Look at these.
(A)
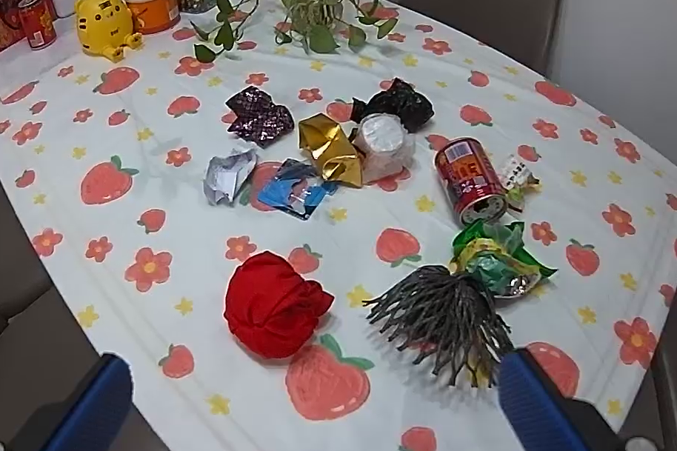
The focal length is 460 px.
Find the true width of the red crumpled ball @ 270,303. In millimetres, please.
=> 88 millimetres.
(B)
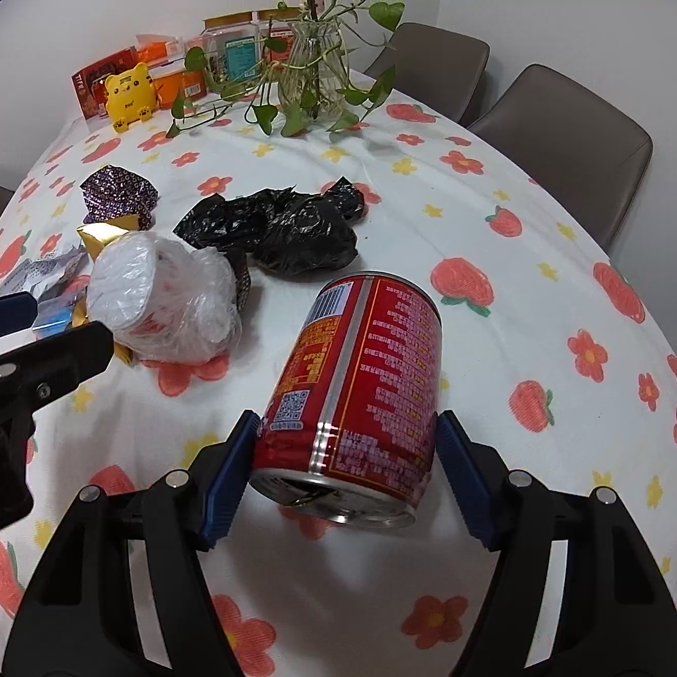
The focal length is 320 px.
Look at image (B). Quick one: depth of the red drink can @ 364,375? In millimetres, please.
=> 99 millimetres.
